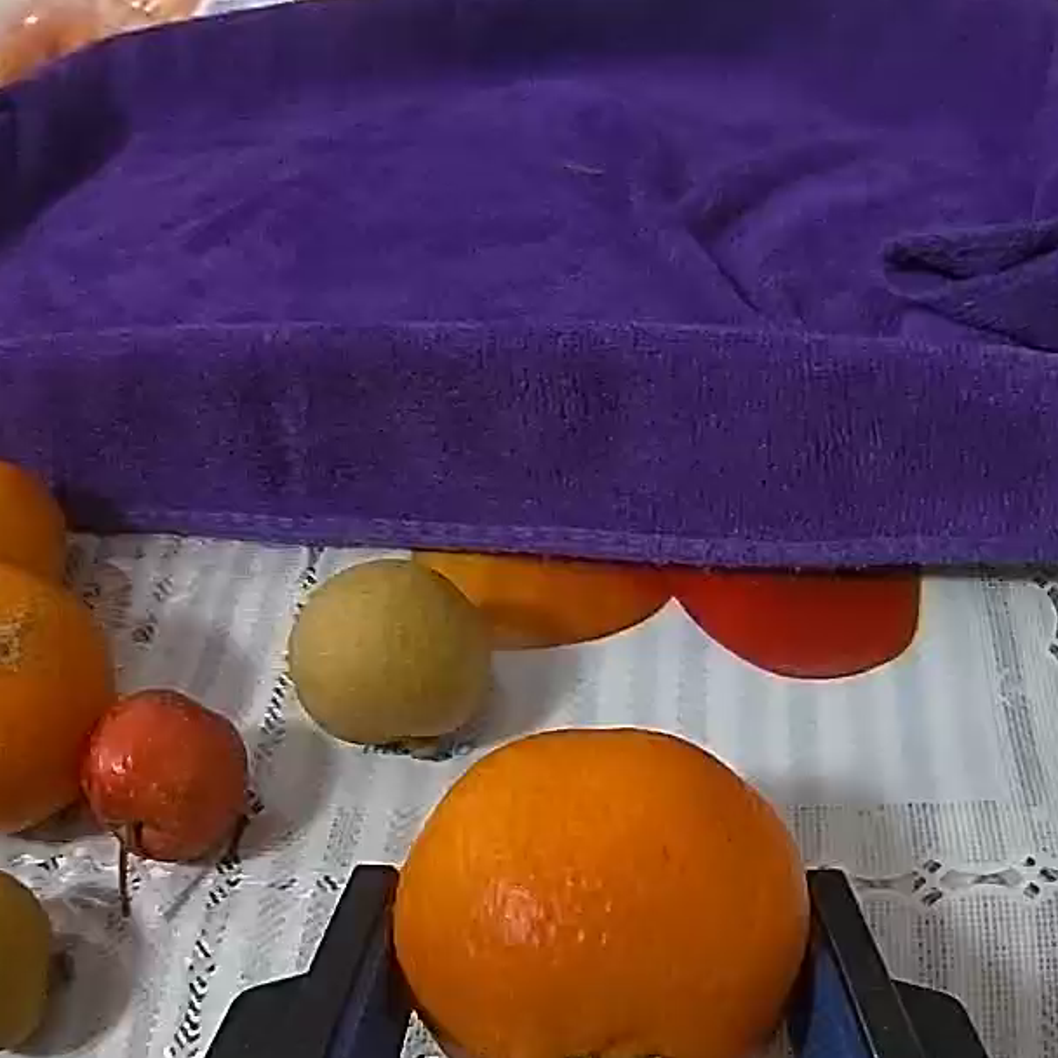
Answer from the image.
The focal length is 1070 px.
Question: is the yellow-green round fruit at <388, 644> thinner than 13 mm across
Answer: no

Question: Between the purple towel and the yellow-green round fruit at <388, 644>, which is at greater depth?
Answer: the purple towel

